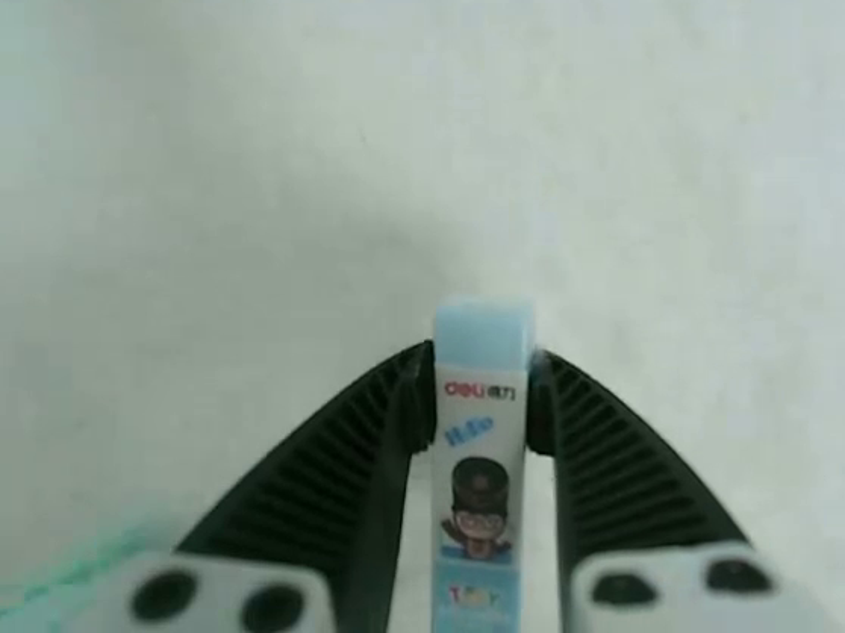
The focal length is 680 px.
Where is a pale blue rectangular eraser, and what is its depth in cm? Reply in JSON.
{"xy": [489, 336], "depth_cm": 12.9}
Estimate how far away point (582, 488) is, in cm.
9.8
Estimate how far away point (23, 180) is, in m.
0.179
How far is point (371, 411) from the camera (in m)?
0.118
